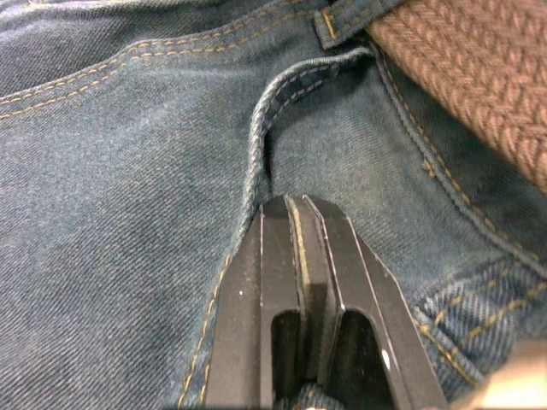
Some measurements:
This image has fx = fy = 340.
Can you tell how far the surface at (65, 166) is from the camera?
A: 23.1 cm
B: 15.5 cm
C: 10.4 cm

C

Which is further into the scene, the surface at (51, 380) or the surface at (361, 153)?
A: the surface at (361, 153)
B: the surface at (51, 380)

A

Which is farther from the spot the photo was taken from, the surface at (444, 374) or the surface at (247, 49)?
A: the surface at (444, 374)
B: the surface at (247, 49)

B

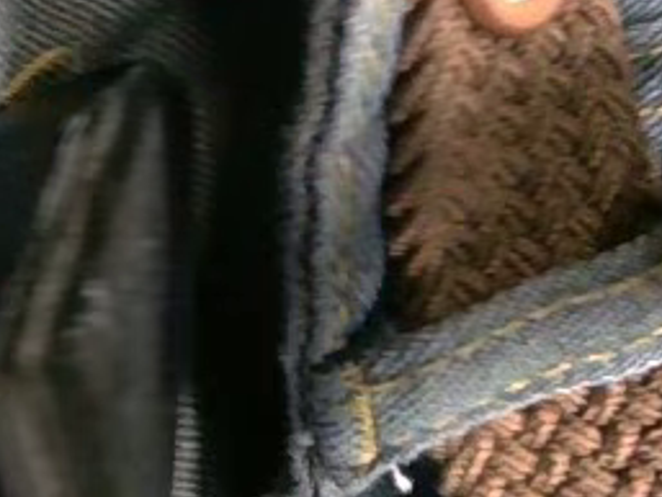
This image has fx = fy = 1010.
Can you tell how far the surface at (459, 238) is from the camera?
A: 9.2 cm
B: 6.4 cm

A

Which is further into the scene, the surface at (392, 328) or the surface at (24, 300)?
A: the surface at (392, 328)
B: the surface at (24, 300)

A

